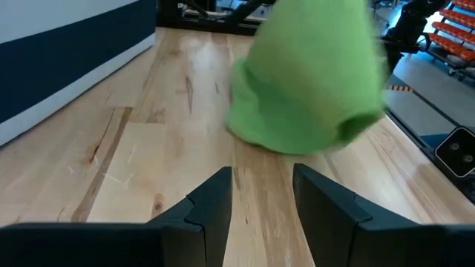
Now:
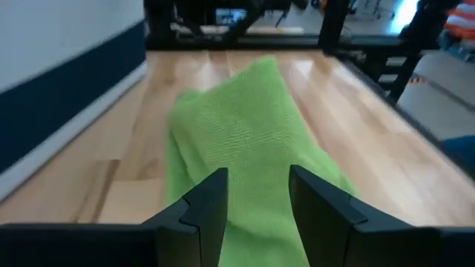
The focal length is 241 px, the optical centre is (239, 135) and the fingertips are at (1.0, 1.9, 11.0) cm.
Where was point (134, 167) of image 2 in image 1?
[145, 113]
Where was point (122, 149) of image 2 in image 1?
[135, 99]
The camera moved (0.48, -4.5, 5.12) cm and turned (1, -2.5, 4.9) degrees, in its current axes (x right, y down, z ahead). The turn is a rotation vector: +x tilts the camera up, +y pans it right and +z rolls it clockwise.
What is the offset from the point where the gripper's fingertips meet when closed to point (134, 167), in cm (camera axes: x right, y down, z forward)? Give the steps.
Same point in image 1: (145, 113)
Lens distortion: small
Without the rotation = (145, 113) rotated by (-1, 2.5, -4.9) degrees = (156, 125)
Parallax in y = 125 - 167 = -42 px
Pixels from centre = 125 - 135 = -10 px
Depth = (focal length * move down - pixels from centre * move ahead) / parallax = (241 * (-4.5) - (-10) * 5.12) / (-42) = (-1084.5 - (-51.2)) / (-42) = -1033.3 / (-42) = 24.6 cm
Right of the camera = (x - centre x) * depth / focal length = (134 - 239) * 24.6 / 241 = -10.7 cm
Down from the camera = (y - centre y) * depth / focal length = (167 - 135) * 24.6 / 241 = 3.3 cm
Offset = (right, down, depth) - fingertips = (-10.7, 3.3, 24.6) - (1.0, 1.9, 11.0) = (-11.7, 1.4, 13.6) cm
Between the fingers? no
